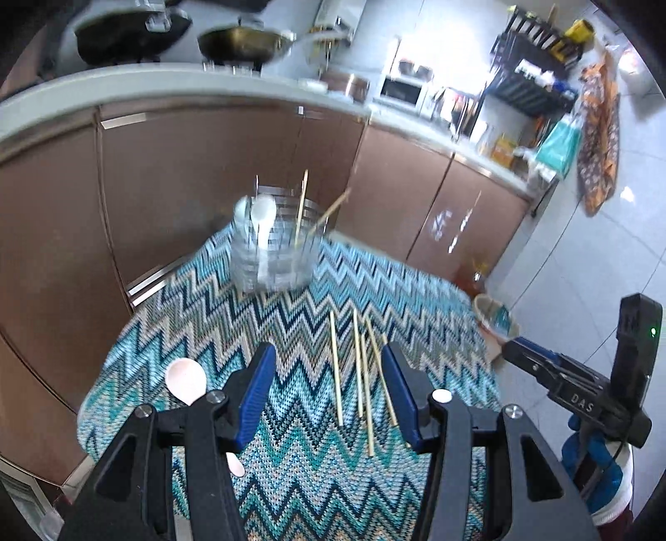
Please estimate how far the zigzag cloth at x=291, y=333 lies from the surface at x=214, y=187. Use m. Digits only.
0.356

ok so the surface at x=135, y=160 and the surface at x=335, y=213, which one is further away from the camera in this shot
surface at x=335, y=213

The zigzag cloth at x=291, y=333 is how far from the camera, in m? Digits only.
0.372

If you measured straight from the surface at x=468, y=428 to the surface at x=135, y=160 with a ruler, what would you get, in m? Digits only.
0.463

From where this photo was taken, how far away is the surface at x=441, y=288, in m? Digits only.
0.580

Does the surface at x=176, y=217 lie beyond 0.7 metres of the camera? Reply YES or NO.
NO

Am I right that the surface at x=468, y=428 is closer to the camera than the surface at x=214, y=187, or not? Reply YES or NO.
YES

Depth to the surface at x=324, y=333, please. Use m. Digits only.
0.389

